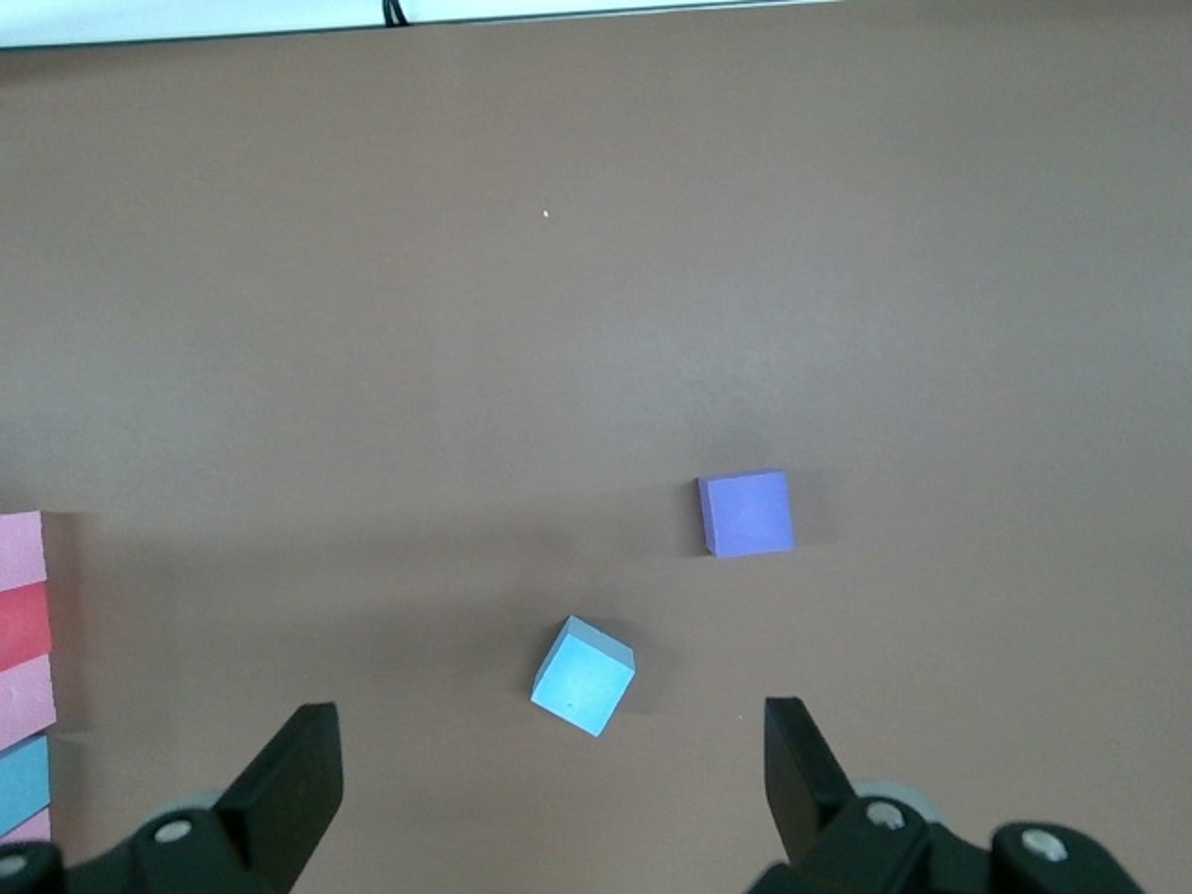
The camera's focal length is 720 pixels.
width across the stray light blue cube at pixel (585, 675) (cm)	6
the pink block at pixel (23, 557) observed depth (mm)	588
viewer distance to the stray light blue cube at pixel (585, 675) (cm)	55
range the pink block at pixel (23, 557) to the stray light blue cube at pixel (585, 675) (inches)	19
